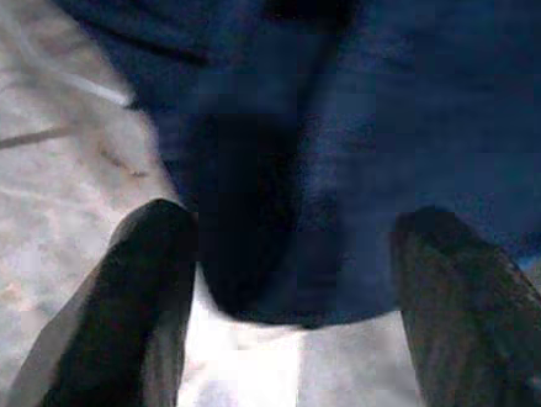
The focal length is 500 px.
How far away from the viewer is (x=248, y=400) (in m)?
0.82

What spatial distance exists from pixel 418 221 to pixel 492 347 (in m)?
0.04

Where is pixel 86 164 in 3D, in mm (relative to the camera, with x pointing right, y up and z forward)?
(-365, 77, 983)

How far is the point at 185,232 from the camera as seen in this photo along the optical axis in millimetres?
88

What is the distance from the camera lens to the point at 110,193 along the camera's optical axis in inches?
37.93

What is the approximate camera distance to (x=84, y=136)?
1.02 meters

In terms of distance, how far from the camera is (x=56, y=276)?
0.83 metres

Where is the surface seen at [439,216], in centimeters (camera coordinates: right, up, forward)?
(3.1, -0.2, 9.2)

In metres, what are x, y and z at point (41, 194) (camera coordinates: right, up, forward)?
(-0.425, 0.017, 0.913)

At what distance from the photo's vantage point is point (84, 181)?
959 mm

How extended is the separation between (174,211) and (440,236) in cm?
4.7

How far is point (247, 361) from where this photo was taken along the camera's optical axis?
85.7cm

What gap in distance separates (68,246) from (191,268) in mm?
853

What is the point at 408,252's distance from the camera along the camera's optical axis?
0.295ft

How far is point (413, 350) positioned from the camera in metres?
0.09
